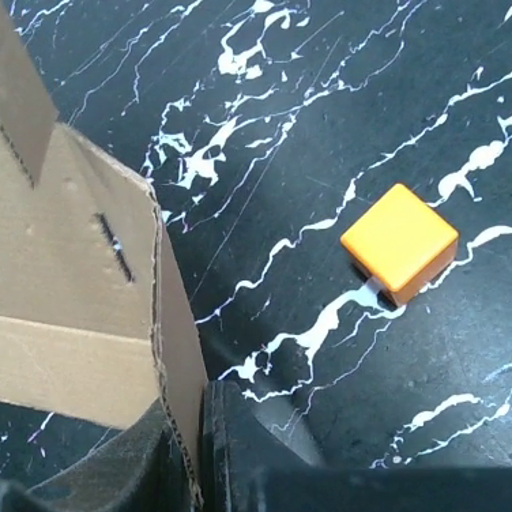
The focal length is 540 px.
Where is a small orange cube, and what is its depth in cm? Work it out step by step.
Position in the image: (401, 241)
Endpoints: (368, 275), (435, 211)
Apparent span = √((435 − 368)² + (275 − 211)²) = 93 px
Real span ≈ 3.0 cm
Depth = focal length × real span / apparent span = 540 × 3.0 / 93 = 17.4 cm
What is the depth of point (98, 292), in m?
0.211
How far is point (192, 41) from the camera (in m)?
0.262
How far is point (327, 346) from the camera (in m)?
0.216
